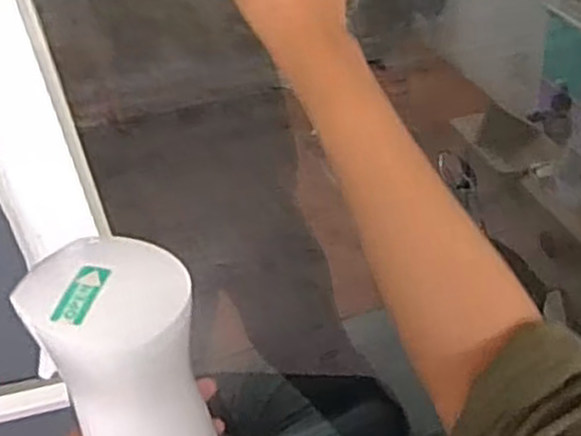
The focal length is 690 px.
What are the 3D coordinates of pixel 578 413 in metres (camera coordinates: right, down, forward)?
(0.126, 0.087, 0.284)

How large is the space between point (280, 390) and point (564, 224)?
0.85 metres

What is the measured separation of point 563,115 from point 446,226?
5.588 ft

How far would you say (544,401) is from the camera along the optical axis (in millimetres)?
288

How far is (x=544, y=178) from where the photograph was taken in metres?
1.56

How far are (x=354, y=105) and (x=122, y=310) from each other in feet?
0.57

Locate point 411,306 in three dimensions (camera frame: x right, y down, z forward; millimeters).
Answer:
(63, 45, 348)

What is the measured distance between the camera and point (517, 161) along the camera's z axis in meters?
1.64

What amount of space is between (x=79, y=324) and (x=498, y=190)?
1.68 m

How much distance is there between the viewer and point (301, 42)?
38.8 centimetres

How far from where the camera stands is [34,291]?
10.59 inches

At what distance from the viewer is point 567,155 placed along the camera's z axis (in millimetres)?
1517

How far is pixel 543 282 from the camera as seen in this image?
178.6 cm

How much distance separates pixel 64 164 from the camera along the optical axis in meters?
0.50

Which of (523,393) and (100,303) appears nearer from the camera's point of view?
(100,303)

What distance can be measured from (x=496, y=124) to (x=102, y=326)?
1.80m

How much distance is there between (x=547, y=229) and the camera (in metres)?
1.56

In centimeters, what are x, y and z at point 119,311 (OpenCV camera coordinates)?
(-5.7, 3.3, 26.0)
